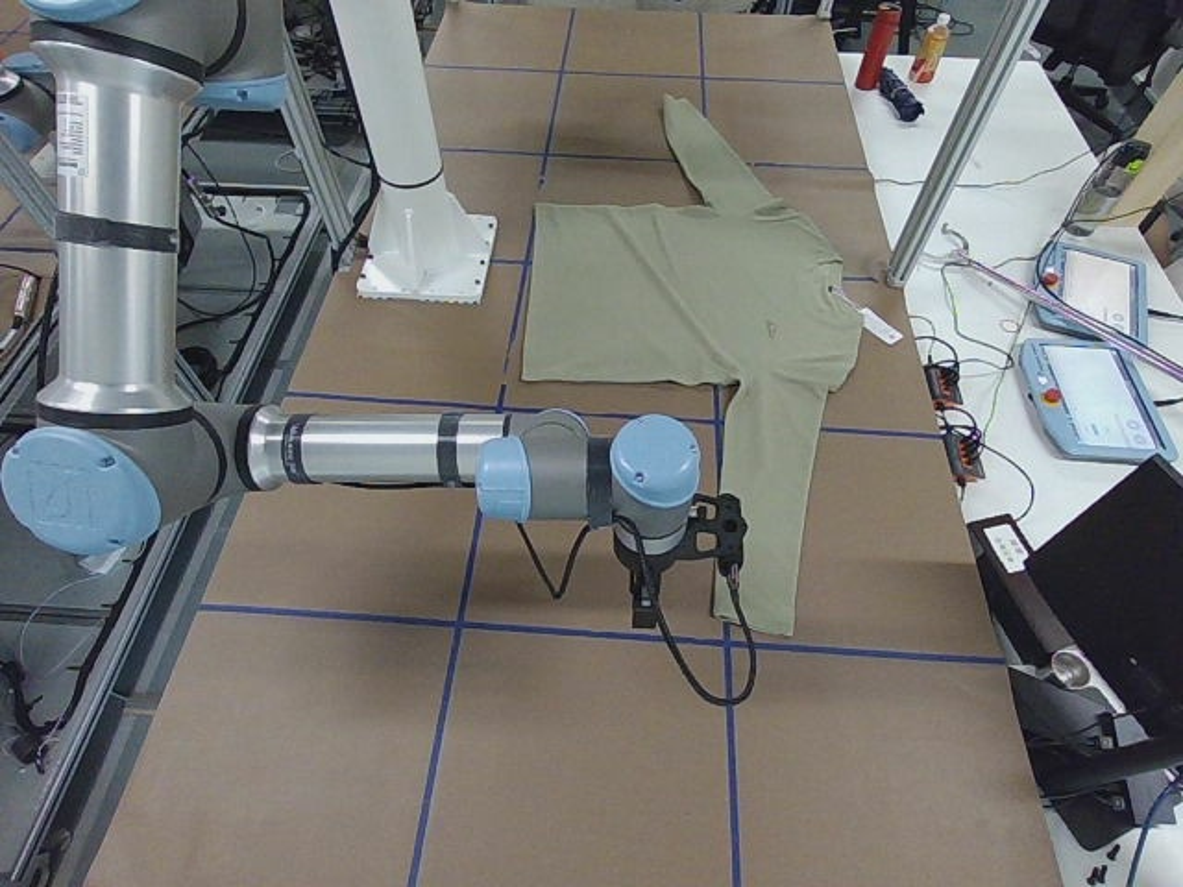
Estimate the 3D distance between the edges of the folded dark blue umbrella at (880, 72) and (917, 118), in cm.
22.0
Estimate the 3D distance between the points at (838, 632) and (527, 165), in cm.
128.5
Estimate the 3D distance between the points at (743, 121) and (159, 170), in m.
1.581
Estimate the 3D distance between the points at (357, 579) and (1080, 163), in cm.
211.2
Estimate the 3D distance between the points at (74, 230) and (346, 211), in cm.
90.8
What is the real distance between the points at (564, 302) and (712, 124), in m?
0.764
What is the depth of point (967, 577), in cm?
106.7
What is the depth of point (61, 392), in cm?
56.5
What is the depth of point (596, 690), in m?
0.967
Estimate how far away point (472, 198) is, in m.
1.612
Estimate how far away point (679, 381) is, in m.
1.287
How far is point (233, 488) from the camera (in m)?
0.723
